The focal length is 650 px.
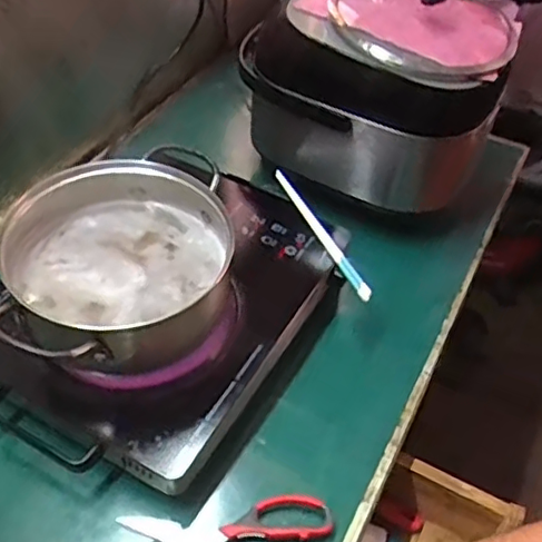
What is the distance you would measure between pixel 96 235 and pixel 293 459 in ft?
1.069

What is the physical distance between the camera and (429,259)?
90.4 cm

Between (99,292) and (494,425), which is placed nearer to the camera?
(99,292)

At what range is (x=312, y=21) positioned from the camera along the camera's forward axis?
2.731ft

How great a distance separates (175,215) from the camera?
748 millimetres

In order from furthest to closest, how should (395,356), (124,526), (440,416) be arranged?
(440,416) > (395,356) > (124,526)

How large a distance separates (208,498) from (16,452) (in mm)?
223

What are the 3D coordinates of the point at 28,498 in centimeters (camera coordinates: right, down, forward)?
(-24.3, 22.8, 65.9)

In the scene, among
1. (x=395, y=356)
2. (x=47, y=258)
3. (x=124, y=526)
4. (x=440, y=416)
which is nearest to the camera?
(x=124, y=526)

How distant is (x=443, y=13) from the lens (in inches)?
33.63

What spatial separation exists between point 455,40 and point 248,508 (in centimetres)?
67.4

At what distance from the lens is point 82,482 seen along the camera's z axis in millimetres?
703

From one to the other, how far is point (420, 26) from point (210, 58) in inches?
19.51

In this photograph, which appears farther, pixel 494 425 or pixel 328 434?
pixel 494 425

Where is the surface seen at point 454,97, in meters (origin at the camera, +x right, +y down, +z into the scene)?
(0.230, -0.217, 0.808)

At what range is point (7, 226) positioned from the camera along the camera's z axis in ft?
2.053

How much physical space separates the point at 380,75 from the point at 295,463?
479 millimetres

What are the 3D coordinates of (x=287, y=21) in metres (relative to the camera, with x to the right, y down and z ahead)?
(0.022, -0.326, 0.853)

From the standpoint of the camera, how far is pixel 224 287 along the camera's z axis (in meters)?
0.670

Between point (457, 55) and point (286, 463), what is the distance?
61.8 cm

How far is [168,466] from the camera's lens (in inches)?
24.05

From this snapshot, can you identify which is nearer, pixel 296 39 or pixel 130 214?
pixel 130 214

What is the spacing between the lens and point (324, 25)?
0.836 m
